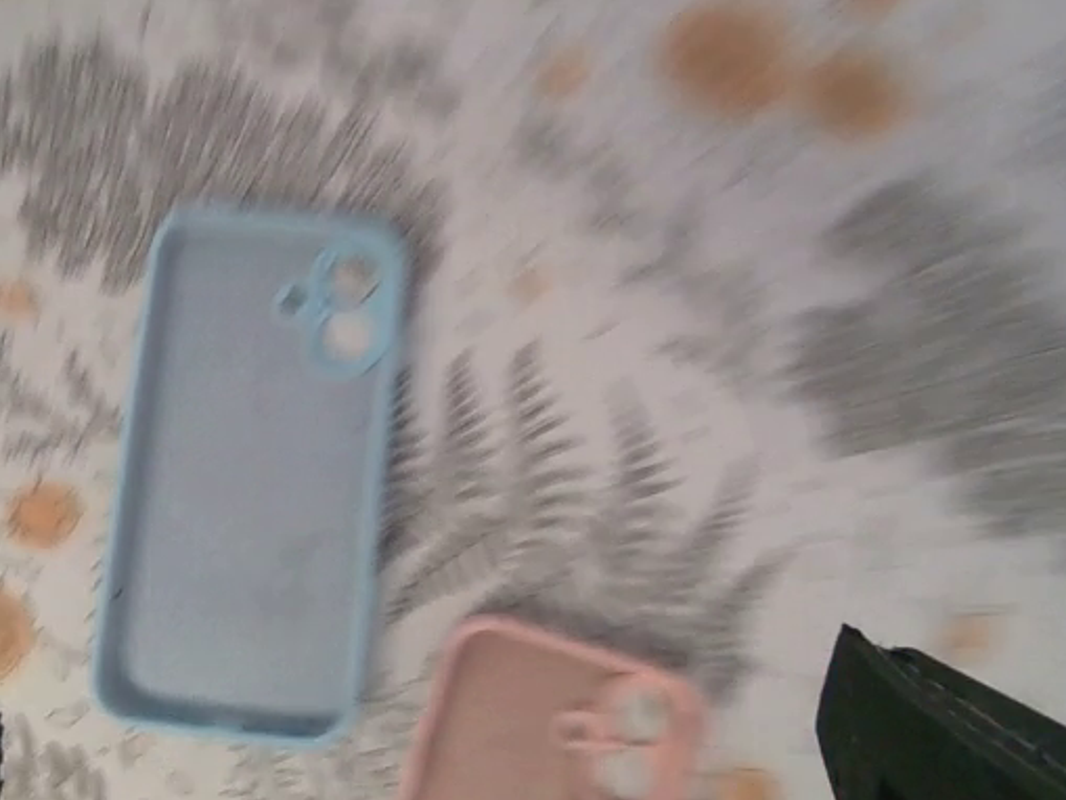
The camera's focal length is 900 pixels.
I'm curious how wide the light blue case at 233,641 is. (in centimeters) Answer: 7.9
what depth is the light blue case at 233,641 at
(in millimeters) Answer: 265
